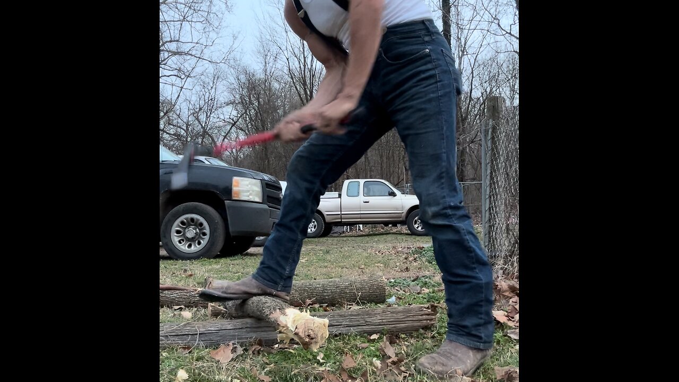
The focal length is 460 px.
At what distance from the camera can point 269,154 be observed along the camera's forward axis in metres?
3.70

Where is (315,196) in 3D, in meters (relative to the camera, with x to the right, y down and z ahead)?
(-0.11, 0.03, 2.10)

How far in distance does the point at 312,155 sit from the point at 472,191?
12.0 m

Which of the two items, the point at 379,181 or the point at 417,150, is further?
the point at 379,181

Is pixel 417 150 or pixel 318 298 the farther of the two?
pixel 318 298

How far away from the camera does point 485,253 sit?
1830 mm

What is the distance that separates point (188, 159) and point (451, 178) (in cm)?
104

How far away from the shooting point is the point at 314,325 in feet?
7.06

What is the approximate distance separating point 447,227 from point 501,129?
313 cm

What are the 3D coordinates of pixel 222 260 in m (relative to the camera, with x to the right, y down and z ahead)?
(-1.55, 0.92, 6.09)

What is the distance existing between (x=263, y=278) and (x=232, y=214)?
3899 millimetres

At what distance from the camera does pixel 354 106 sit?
167 cm

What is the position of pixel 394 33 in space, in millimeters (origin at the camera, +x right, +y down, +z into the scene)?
(212, -603, 1767)

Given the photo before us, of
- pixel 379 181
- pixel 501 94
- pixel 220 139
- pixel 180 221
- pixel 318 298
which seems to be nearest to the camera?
pixel 220 139

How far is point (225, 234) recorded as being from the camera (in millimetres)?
6070

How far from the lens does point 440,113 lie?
1.72m

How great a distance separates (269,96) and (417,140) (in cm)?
240

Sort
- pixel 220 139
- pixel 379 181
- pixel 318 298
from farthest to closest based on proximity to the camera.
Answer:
pixel 379 181 → pixel 318 298 → pixel 220 139

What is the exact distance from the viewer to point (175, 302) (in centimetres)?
304

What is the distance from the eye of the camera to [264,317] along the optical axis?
7.27ft

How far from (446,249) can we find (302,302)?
4.65 ft

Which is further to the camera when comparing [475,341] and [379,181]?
[379,181]

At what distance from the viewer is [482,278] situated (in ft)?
5.74
